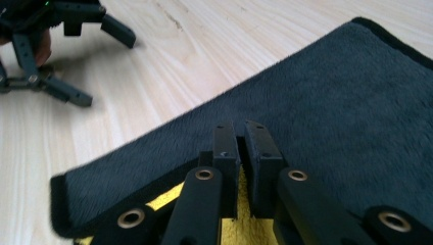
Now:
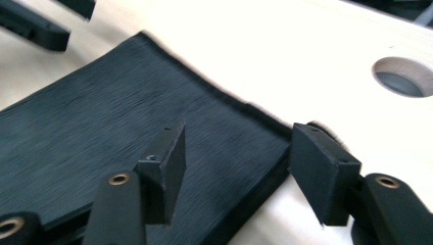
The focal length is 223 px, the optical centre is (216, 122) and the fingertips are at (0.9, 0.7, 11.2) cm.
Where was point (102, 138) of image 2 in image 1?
[344, 122]
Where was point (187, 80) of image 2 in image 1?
[431, 71]
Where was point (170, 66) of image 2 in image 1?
[405, 56]
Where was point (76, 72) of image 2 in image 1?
[296, 55]
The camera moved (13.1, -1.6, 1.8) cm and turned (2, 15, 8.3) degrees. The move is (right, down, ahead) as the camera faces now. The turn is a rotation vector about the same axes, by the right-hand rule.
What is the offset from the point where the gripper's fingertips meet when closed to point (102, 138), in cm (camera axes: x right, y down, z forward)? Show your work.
In image 1: (344, 122)
Lens distortion: small
Corrected for the turn = (344, 122) rotated by (-2, -15, -8.3) degrees = (275, 117)
Disparity in x = 275 - 102 = 173 px
Pixels from centre = 275 - 216 = 59 px
Depth = (focal length * move right - pixels from centre * move ahead) / disparity = (223 * 13.1 - 59 * 1.8) / 173 = (2921.3 - 106.2) / 173 = 2815.1 / 173 = 16.3 cm
Right of the camera = (x - centre x) * depth / focal length = (102 - 216) * 16.3 / 223 = -8.3 cm
Down from the camera = (y - centre y) * depth / focal length = (138 - 122) * 16.3 / 223 = 1.2 cm
Offset = (right, down, depth) - fingertips = (-8.3, 1.2, 16.3) - (0.9, 0.7, 11.2) = (-9.2, 0.5, 5.1) cm
Is that point where the fingertips would close? no
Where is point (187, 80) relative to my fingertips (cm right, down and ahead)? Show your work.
In image 1: (431, 71)
Lens distortion: small
Corrected for the turn = (431, 71) rotated by (-2, -15, -8.3) degrees = (332, 66)
Disparity in x = 332 - 187 = 145 px
Pixels from centre = 332 - 216 = 116 px
Depth = (focal length * move right - pixels from centre * move ahead) / disparity = (223 * 13.1 - 116 * 1.8) / 145 = (2921.3 - 208.8) / 145 = 2712.5 / 145 = 18.7 cm
Right of the camera = (x - centre x) * depth / focal length = (187 - 216) * 18.7 / 223 = -2.4 cm
Down from the camera = (y - centre y) * depth / focal length = (80 - 122) * 18.7 / 223 = -3.5 cm
Offset = (right, down, depth) - fingertips = (-2.4, -3.5, 18.7) - (0.9, 0.7, 11.2) = (-3.3, -4.2, 7.5) cm
Is that point where the fingertips would close? no
